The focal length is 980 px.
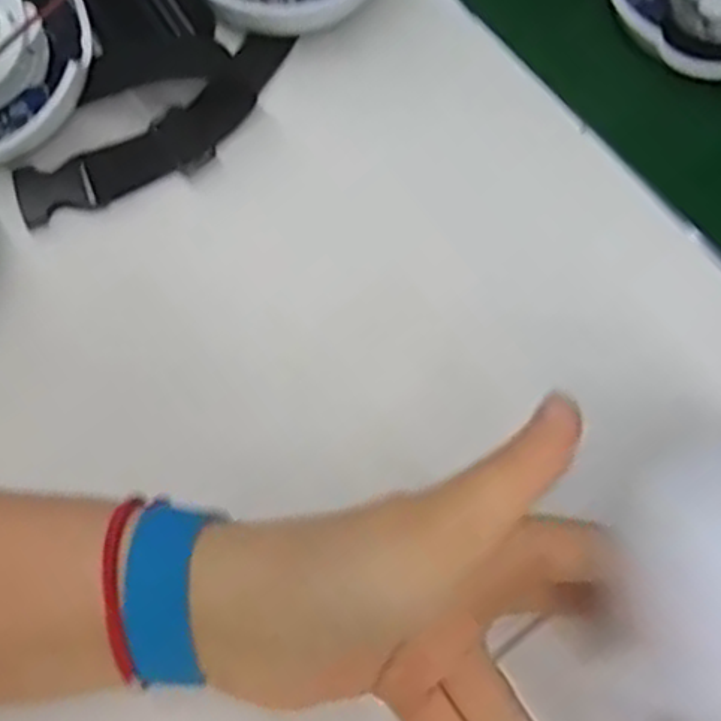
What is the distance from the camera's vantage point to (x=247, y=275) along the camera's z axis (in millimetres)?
447

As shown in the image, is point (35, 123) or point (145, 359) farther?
point (145, 359)

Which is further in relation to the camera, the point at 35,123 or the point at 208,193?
the point at 208,193

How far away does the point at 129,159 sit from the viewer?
42.9cm

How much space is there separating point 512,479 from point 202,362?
192 mm

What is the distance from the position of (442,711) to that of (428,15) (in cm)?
28.6

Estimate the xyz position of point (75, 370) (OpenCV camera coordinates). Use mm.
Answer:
(-128, 5, 429)

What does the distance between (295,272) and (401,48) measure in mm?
115

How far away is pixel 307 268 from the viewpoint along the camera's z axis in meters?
0.455

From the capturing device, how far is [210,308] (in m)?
0.445

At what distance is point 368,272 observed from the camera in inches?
18.16

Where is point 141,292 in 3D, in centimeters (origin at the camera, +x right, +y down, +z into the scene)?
(-9.9, -3.1, 43.3)

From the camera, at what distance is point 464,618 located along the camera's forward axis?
1.123 feet

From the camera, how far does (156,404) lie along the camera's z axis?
44.5 cm

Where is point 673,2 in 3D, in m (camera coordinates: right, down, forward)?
(0.150, -0.173, 0.474)

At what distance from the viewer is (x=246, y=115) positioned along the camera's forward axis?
44.4 centimetres

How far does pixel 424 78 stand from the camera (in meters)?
0.443

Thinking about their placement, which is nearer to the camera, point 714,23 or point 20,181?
point 20,181

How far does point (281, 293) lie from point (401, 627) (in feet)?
0.653

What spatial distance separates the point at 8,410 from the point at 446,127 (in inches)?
9.27

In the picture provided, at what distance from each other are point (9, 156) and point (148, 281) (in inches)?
3.31
